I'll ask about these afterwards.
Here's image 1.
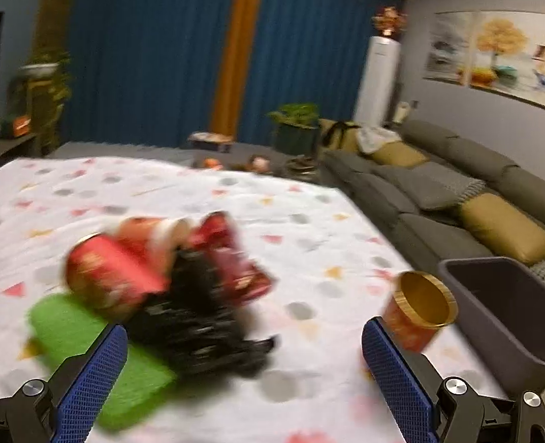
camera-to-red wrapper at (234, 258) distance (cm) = 26.5
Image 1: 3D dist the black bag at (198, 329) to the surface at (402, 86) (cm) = 370.2
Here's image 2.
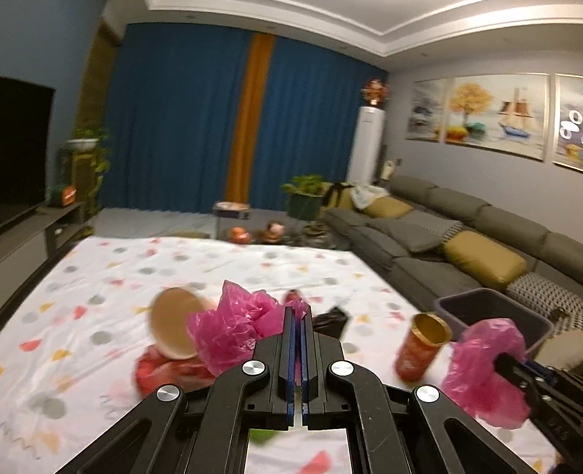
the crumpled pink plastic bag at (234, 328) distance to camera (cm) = 14.0
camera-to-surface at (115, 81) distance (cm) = 240.7
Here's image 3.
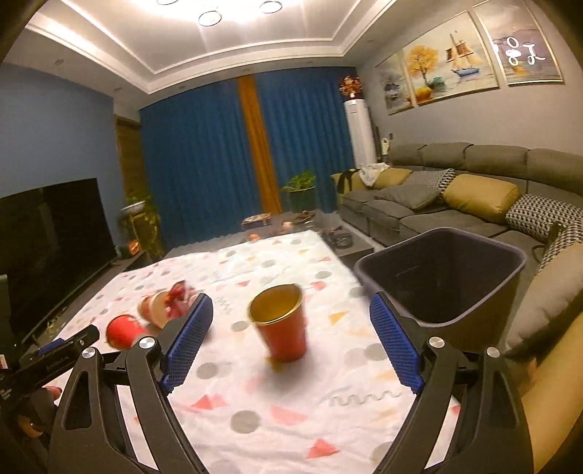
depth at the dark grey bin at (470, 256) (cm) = 31.7
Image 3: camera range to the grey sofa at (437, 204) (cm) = 155.4
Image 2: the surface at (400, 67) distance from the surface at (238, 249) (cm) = 373.1
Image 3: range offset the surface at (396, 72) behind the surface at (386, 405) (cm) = 188.9
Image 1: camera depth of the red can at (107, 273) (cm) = 20.6
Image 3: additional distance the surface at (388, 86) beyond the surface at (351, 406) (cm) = 216.1
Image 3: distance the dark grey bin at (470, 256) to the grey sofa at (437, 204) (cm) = 155.1
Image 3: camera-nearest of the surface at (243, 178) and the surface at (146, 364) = surface at (146, 364)
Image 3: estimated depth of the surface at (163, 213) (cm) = 315.7
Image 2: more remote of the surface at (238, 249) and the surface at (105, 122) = surface at (105, 122)
